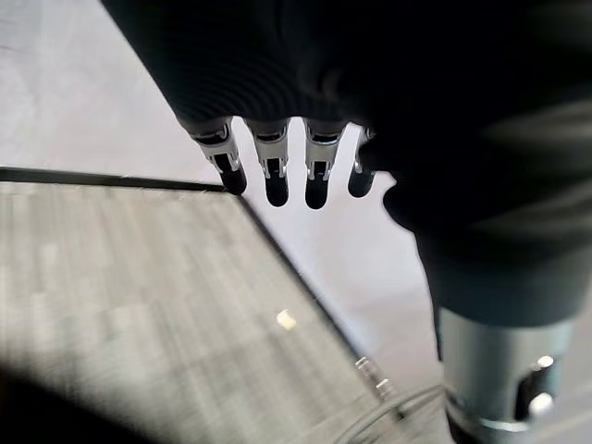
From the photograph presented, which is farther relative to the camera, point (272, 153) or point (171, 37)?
point (272, 153)

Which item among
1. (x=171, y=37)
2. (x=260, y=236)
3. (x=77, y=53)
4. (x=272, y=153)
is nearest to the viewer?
(x=171, y=37)

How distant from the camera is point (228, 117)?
0.094m

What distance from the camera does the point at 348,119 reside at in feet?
0.230

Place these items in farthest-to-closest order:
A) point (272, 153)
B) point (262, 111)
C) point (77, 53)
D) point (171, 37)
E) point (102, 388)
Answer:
point (77, 53) > point (102, 388) > point (272, 153) > point (262, 111) > point (171, 37)

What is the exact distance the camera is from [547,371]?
0.278 feet

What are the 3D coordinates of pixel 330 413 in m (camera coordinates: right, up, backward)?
(0.065, -0.416, -0.691)

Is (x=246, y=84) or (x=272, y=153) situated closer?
(x=246, y=84)

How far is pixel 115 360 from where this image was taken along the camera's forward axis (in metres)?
0.546

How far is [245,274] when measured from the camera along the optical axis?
2.828ft

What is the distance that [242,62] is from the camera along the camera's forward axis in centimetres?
7.0

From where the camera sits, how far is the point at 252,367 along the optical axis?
0.669 metres

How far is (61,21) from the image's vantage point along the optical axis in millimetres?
596

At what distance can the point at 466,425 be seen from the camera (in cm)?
13.4

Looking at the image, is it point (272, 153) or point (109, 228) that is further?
point (109, 228)

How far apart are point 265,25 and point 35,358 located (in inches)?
26.40

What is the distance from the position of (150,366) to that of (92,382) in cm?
9.2

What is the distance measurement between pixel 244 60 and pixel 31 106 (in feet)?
2.994

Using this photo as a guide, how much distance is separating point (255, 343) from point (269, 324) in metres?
0.073

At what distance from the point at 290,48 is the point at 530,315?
8.5 cm

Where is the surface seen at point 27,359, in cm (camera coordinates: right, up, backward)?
(-46.6, -20.5, -48.5)

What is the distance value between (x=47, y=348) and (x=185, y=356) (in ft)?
0.769

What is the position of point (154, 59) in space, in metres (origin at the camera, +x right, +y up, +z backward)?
(-0.036, 0.044, -0.071)
